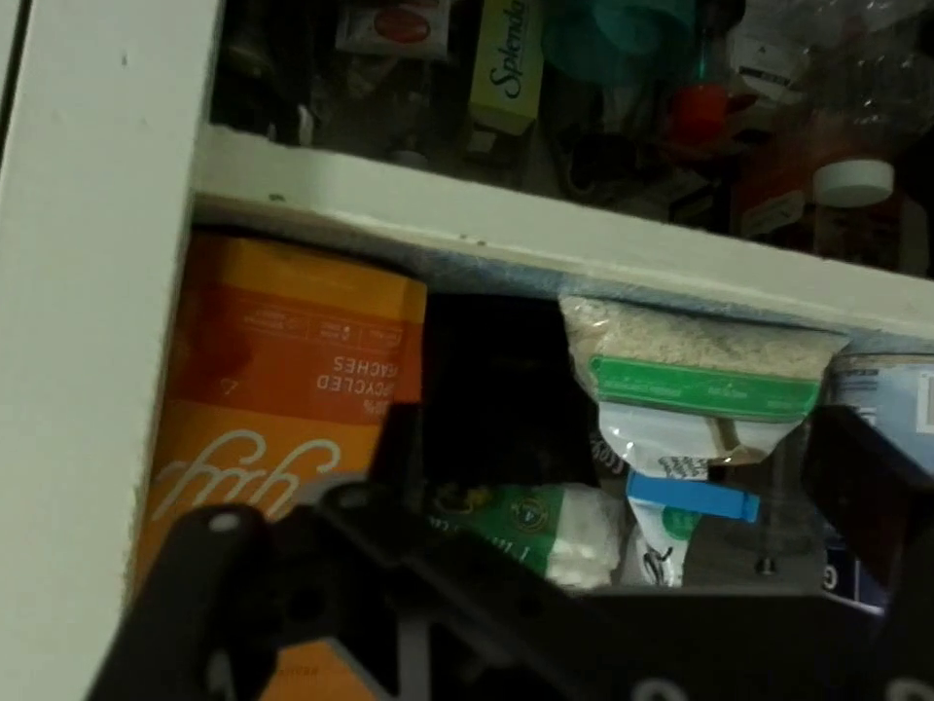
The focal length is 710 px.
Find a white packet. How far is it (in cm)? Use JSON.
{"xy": [400, 30], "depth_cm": 43.4}
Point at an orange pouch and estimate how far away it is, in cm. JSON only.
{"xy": [301, 322], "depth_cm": 26.4}
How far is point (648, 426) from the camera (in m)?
0.318
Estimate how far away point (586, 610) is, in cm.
8.2
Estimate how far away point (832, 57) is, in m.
0.441
